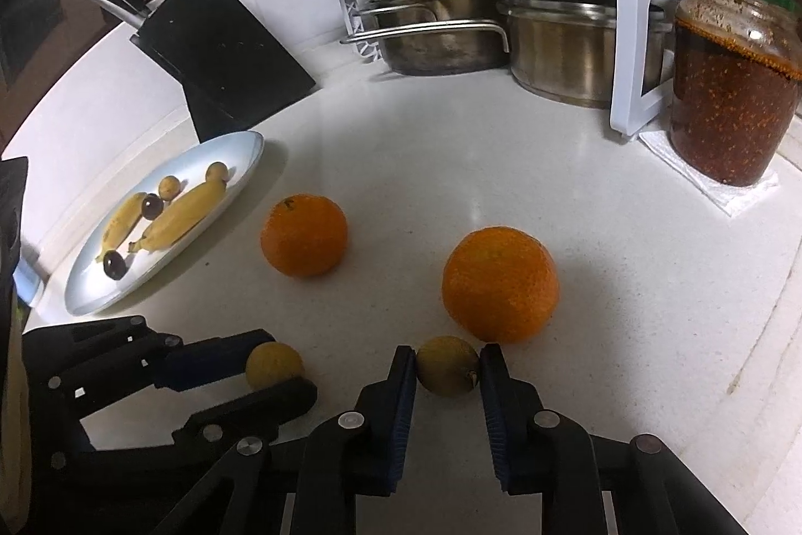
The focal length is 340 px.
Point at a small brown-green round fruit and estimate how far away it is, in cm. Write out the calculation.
Position in the image: (446, 360)
Endpoints: (447, 336), (447, 396)
Size in the image = 396 - 336 = 60 px
True size ≈ 2.1 cm
Distance = focal length * true size / size in the image = 340 * 2.1 / 60 = 11.9 cm
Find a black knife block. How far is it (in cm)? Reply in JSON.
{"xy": [236, 75], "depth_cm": 30.0}
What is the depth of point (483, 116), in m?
0.265
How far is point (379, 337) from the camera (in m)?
0.148
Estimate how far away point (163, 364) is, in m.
0.095
